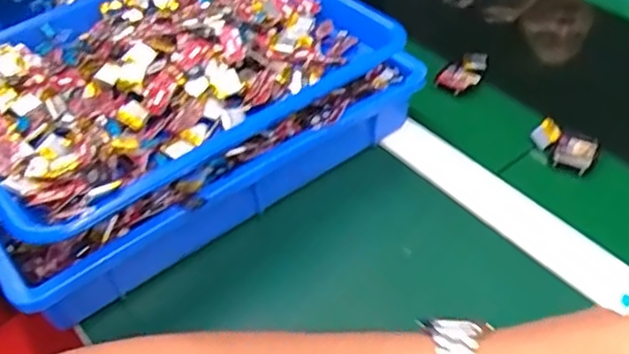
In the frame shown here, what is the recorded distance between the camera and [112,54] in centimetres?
51.8

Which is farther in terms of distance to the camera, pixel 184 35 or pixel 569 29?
pixel 569 29

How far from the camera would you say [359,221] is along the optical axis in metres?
0.53

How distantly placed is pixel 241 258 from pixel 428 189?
0.524ft

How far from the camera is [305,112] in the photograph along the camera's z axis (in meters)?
0.52

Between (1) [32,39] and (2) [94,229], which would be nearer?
(2) [94,229]

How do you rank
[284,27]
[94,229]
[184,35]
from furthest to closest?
[284,27], [184,35], [94,229]

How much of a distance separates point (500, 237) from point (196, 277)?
0.24 metres

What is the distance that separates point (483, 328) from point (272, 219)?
24.1 centimetres

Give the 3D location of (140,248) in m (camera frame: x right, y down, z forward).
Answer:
(-0.121, 0.050, 0.455)

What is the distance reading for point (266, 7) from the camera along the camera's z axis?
1.864ft

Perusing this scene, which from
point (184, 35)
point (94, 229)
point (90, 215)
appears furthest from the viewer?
point (184, 35)

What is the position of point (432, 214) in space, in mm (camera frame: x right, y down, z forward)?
(94, 29, 522)

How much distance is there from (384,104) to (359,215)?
95mm

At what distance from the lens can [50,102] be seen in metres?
0.48

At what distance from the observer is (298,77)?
51.1 cm

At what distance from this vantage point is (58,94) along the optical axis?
0.49 m

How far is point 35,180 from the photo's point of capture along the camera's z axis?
1.432 feet

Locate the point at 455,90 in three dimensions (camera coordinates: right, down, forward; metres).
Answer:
(0.136, -0.084, 0.633)

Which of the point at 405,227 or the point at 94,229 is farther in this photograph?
the point at 405,227

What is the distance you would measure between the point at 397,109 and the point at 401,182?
65 millimetres

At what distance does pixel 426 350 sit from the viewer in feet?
1.04

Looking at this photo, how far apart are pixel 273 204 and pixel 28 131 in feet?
0.63
